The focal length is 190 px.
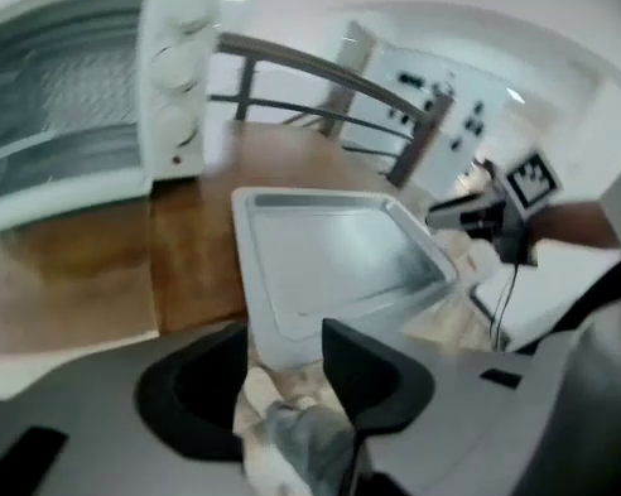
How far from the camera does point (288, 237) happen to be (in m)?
0.228

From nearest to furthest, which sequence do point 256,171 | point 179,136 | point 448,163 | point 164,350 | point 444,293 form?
point 164,350
point 179,136
point 444,293
point 256,171
point 448,163

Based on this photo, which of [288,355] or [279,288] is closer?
[288,355]

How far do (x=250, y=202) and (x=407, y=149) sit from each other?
171.0 cm

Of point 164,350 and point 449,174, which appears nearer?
point 164,350

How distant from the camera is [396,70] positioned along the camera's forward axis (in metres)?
2.732

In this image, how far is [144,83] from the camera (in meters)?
0.104

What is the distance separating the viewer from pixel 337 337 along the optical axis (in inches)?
3.42

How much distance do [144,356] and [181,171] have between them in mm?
216

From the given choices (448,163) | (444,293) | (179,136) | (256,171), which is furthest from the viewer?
(448,163)

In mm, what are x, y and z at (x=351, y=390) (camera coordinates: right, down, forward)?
(19, 63, 74)

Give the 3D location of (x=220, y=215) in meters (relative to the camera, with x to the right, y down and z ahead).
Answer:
(-0.111, -0.040, 0.215)

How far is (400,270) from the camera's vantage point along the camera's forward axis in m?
0.255

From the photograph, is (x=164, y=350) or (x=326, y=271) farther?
(x=326, y=271)

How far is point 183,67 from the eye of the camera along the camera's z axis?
110 millimetres

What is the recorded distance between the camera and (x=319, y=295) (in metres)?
0.189

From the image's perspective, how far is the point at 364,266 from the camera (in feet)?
0.777

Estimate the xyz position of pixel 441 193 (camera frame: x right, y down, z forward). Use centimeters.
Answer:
(238.7, -91.9, 306.9)

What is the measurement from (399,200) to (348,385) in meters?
0.427

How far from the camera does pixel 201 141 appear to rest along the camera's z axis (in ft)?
0.626

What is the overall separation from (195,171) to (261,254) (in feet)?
0.496

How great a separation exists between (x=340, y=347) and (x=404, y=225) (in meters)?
0.305

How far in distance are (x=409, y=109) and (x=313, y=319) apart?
151.2 cm
